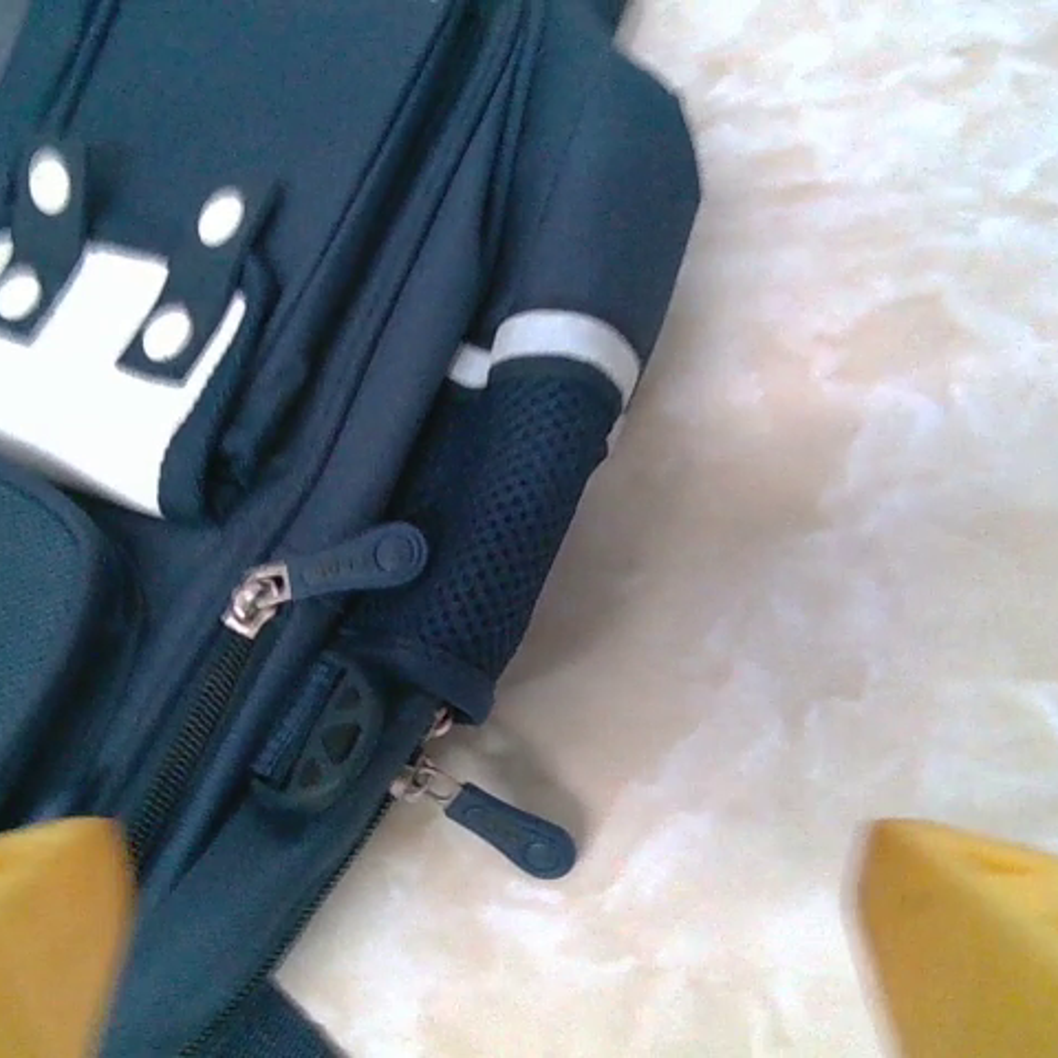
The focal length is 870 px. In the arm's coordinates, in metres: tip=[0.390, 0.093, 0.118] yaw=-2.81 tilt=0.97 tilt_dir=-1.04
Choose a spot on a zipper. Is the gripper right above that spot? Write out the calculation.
Zipper: pixel (386, 556)
Where the gripper would land: (631, 933)
Error right in the image: about -0.038 m
Error up in the image: about 0.068 m
Image right, in the arm's axes = (cos(yaw), sin(yaw)) = (cos(-2.81), sin(-2.81)) = (-0.946, -0.326)
Image up, in the arm's axes = (-sin(yaw), cos(yaw)) = (0.326, -0.946)
Move = error right * image right + error up * image up = -0.038 * (-0.946, -0.326) + 0.068 * (0.326, -0.946) = (0.058, -0.052) m
New position = tip + move = (0.390, 0.093) + (0.058, -0.052) = (0.448, 0.041) m
Length of the move = sqrt(0.058^2 + (-0.052)^2) = 0.078 m
Lined up (within 0.02 m)? 0.078 >= 0.02, so no
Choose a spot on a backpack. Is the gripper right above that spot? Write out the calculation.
Backpack: pixel (219, 331)
Where the gripper would land: (631, 933)
Error right in the image: about -0.079 m
Error up in the image: about 0.129 m
Image right, in the arm's axes = (cos(yaw), sin(yaw)) = (cos(-2.81), sin(-2.81)) = (-0.946, -0.326)
Image up, in the arm's axes = (-sin(yaw), cos(yaw)) = (0.326, -0.946)
Move = error right * image right + error up * image up = -0.079 * (-0.946, -0.326) + 0.129 * (0.326, -0.946) = (0.117, -0.096) m
New position = tip + move = (0.390, 0.093) + (0.117, -0.096) = (0.507, -0.003) m
Length of the move = sqrt(0.117^2 + (-0.096)^2) = 0.151 m
Lined up (within 0.02 m)? 0.151 >= 0.02, so no
